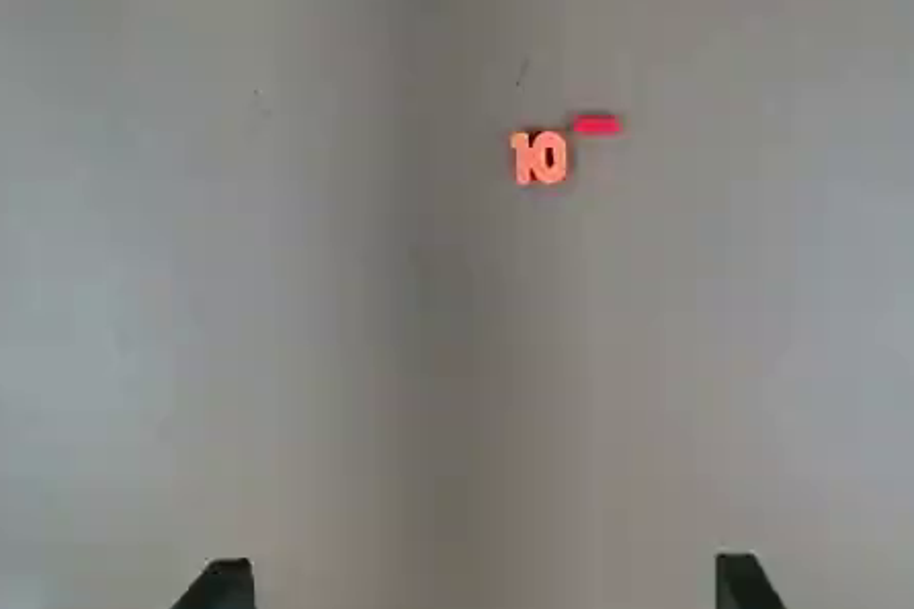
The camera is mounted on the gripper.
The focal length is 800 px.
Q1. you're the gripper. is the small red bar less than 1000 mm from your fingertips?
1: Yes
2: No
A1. 1

